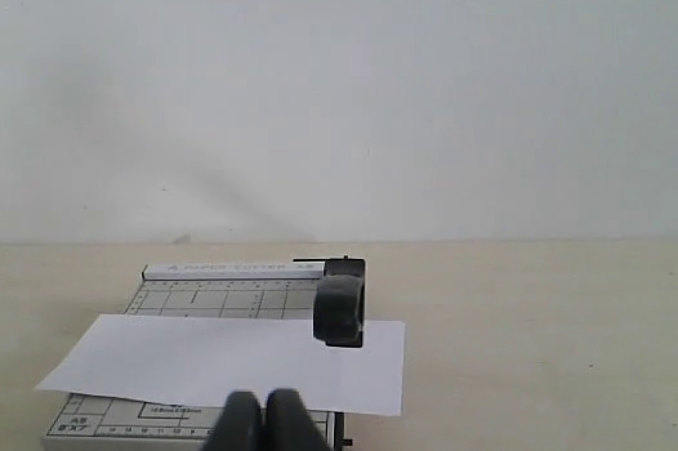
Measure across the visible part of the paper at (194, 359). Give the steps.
True span ~ 24.1 cm
Endpoints: (69, 353), (402, 369)
Span in the image = sqrt((402 - 69)**2 + (369 - 353)**2) = 333 px
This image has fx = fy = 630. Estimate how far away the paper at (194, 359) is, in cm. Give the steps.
Distance = focal length * true span / span in the image = 630 * 24.1 / 333 = 45.6 cm
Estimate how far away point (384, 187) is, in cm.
67.2
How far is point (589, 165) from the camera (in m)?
0.63
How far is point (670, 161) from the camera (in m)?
0.62
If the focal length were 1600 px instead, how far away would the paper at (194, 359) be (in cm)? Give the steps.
Distance = focal length * true span / span in the image = 1600 * 24.1 / 333 = 115.8 cm
